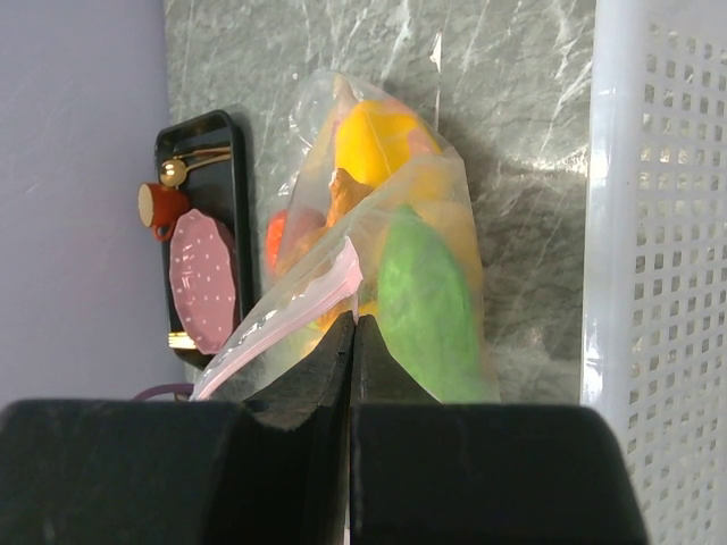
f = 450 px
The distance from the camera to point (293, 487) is 2.2 in.
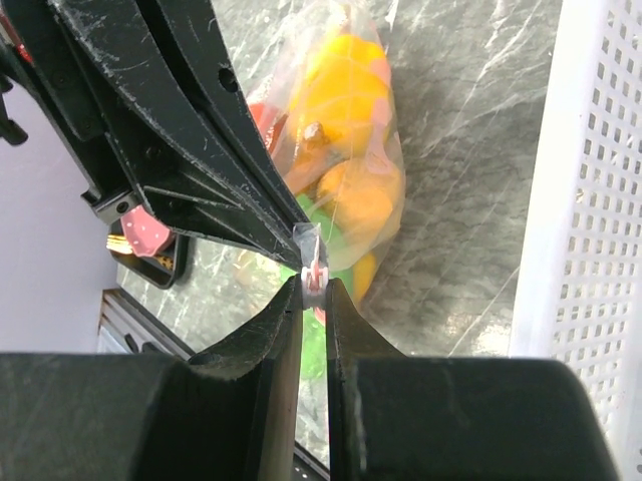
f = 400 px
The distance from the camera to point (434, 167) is 12.1 in.
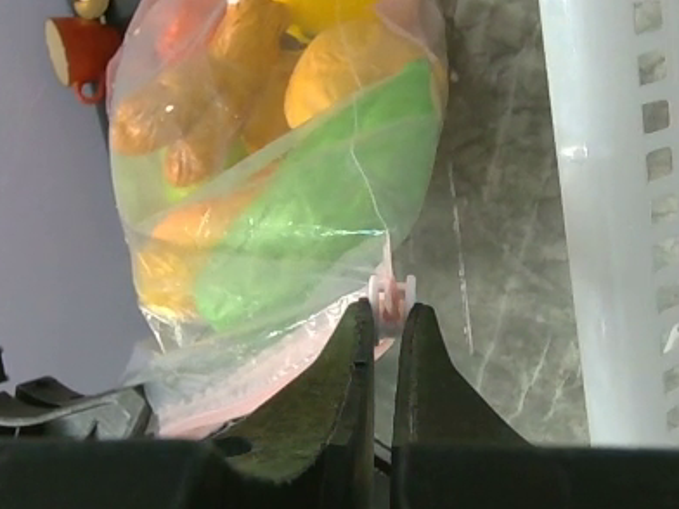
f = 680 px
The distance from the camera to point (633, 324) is 5.7 in.
